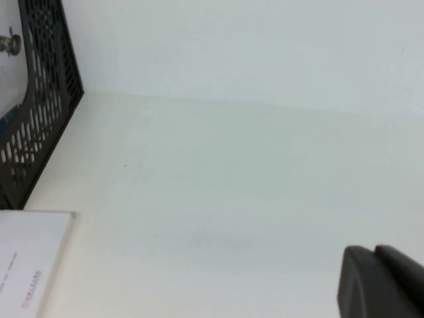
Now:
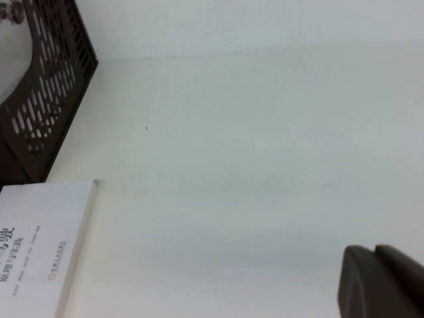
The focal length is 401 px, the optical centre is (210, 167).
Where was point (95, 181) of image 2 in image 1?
[72, 213]
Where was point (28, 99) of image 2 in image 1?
[18, 131]
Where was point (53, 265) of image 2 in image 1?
[28, 294]
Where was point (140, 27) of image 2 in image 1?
[128, 67]
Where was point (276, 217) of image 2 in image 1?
[235, 266]
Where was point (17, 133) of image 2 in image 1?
[4, 162]
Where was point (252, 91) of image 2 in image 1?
[225, 141]
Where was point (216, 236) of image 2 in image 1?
[180, 278]
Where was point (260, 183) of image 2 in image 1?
[224, 232]
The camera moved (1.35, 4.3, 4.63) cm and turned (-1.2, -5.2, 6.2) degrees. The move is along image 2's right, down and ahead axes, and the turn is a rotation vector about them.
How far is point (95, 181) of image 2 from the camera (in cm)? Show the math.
Match in image 1: (72, 213)
Lens distortion: small
Corrected for the turn = (72, 213) rotated by (1.2, 5.2, -6.2) degrees = (117, 216)
Parallax in y = 216 - 181 = 35 px
Pixels from centre = 216 - 167 = 49 px
Depth = (focal length * move down - pixels from centre * move ahead) / parallax = (401 * 4.3 - 49 * 4.63) / 35 = (1724.3 - 226.87) / 35 = 1497.43 / 35 = 42.8 cm
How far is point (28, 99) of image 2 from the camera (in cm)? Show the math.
Match in image 1: (18, 131)
Lens distortion: small
Corrected for the turn = (18, 131) rotated by (1.2, 5.2, -6.2) degrees = (58, 142)
Parallax in y = 142 - 99 = 43 px
Pixels from centre = 142 - 167 = -25 px
Depth = (focal length * move down - pixels from centre * move ahead) / parallax = (401 * 4.3 - (-25) * 4.63) / 43 = (1724.3 - (-115.75)) / 43 = 1840.05 / 43 = 42.8 cm
